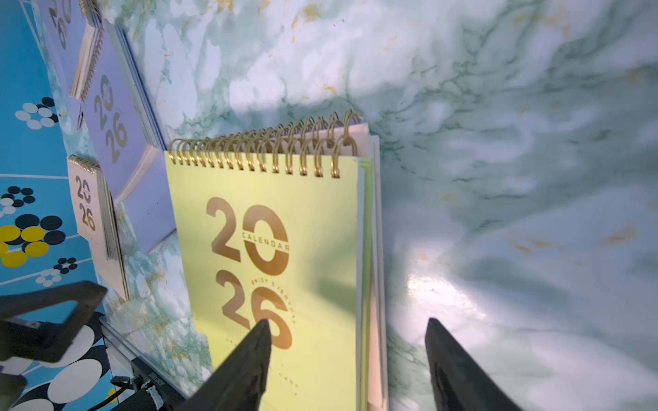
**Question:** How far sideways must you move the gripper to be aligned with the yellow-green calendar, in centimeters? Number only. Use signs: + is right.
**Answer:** -3.4

